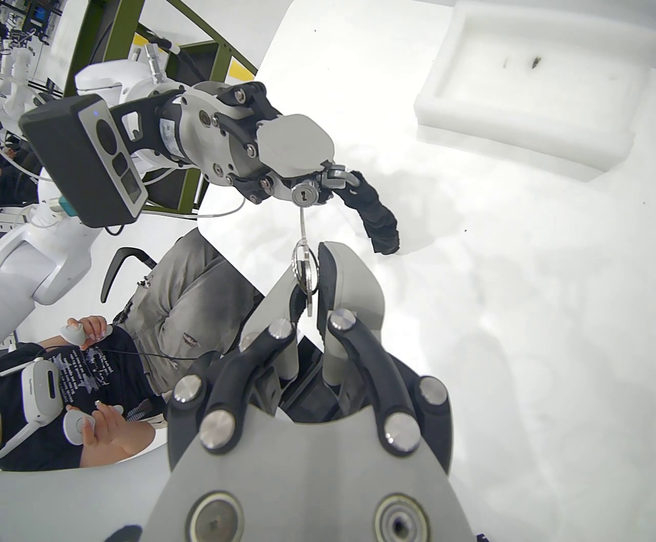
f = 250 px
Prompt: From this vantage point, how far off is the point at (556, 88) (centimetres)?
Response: 27.5

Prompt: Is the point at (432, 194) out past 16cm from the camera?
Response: Yes.

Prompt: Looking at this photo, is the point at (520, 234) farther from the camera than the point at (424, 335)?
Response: No.

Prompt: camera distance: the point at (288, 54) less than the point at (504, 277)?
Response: No.

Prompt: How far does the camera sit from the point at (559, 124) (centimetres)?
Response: 26.9

